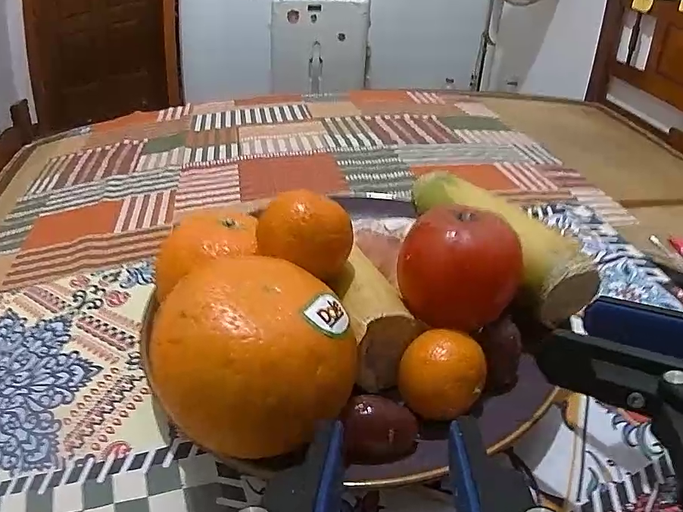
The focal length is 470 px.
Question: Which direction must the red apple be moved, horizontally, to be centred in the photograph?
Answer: Left.

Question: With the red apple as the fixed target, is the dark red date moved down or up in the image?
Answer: Up.

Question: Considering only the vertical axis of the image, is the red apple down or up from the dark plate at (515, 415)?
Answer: Up.

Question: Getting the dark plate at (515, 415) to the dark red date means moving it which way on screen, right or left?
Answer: Left.

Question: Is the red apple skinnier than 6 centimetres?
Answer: Yes.

